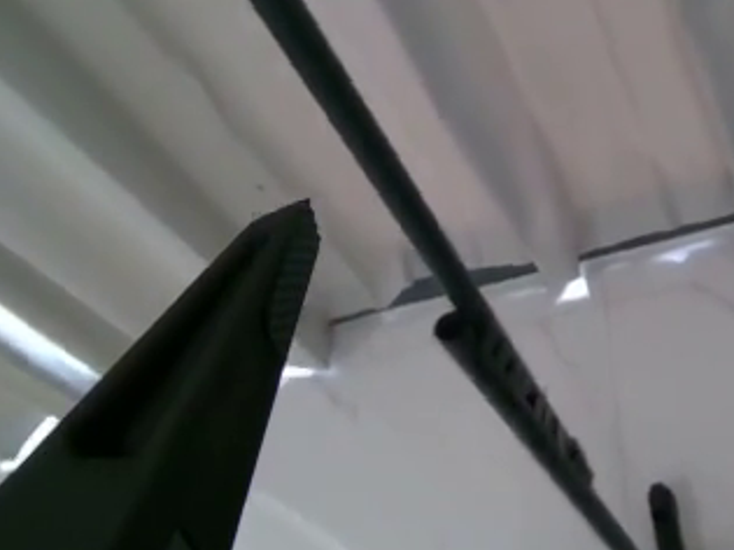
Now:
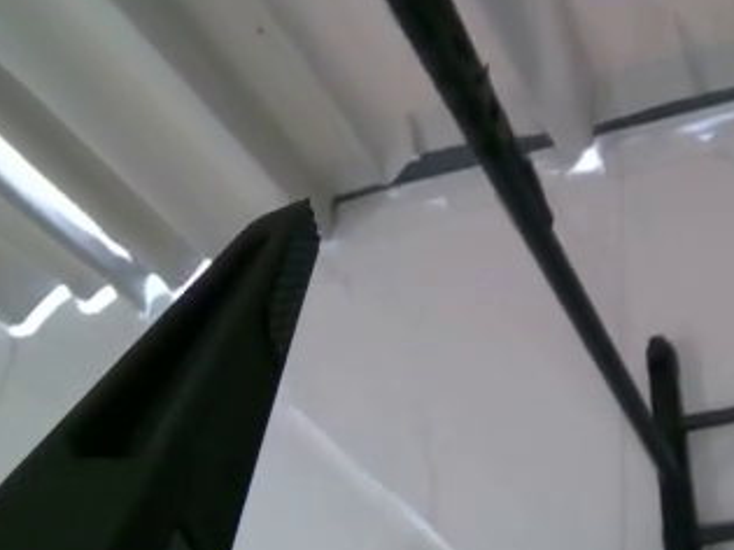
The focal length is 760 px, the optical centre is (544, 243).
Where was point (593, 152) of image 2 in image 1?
[579, 281]
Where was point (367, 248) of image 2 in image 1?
[364, 372]
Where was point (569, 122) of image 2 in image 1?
[555, 251]
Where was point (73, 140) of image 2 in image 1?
[75, 299]
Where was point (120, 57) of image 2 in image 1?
[126, 230]
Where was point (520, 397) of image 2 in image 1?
[535, 540]
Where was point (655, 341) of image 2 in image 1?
[656, 488]
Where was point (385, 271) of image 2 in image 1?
[389, 403]
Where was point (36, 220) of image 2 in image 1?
[35, 368]
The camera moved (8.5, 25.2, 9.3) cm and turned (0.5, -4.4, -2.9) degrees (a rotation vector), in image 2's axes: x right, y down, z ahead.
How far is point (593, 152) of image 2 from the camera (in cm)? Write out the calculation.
In image 1: (579, 281)
Lens distortion: small
With the camera's turn undone = (579, 281) rotated by (-0.5, 4.4, 2.9) degrees = (636, 291)
Parallax in y = 291 - 152 = 139 px
Pixels from centre = 291 - 243 = 48 px
Depth = (focal length · move down - pixels from centre · move ahead) / parallax = (760 · 25.2 - 48 · 9.3) / 139 = (19152 - 446.4) / 139 = 18705.6 / 139 = 134.6 cm
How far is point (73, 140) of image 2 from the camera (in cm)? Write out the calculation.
In image 1: (75, 299)
Lens distortion: small
With the camera's turn undone = (75, 299) rotated by (-0.5, 4.4, 2.9) degrees = (150, 282)
Parallax in y = 282 - 140 = 142 px
Pixels from centre = 282 - 243 = 39 px
Depth = (focal length · move down - pixels from centre · move ahead) / parallax = (760 · 25.2 - 39 · 9.3) / 142 = (19152 - 362.7) / 142 = 18789.3 / 142 = 132.3 cm
